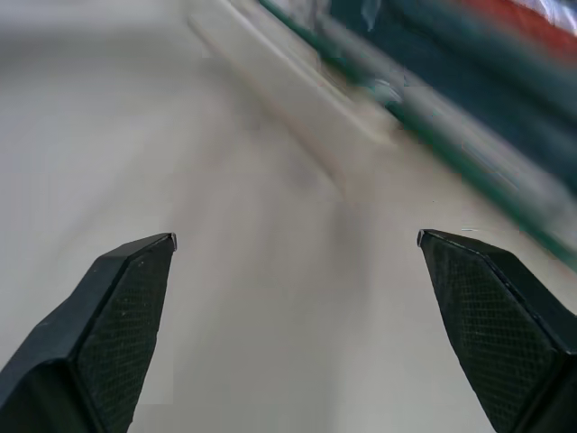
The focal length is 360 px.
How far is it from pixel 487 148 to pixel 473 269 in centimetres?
18.5

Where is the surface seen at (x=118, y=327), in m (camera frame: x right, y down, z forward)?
(-0.031, 0.021, 0.066)

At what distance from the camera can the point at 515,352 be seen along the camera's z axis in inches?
2.46

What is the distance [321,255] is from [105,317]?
0.134m

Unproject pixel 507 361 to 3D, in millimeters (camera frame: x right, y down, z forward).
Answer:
(41, 27, 64)

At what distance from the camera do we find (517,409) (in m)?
0.062

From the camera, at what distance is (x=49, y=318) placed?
6.0 cm

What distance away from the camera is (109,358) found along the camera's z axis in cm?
6.3

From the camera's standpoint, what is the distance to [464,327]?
3.07 inches

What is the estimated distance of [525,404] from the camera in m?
0.060

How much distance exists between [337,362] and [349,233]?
0.078 metres

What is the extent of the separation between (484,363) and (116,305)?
73 mm

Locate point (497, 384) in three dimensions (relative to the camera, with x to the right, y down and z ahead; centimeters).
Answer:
(4.1, 3.2, 6.7)

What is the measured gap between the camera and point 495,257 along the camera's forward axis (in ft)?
0.239

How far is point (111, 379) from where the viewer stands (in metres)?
0.063

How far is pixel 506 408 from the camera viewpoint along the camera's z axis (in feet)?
0.211

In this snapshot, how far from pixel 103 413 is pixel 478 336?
0.073 meters

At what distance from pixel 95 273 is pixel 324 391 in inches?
3.99
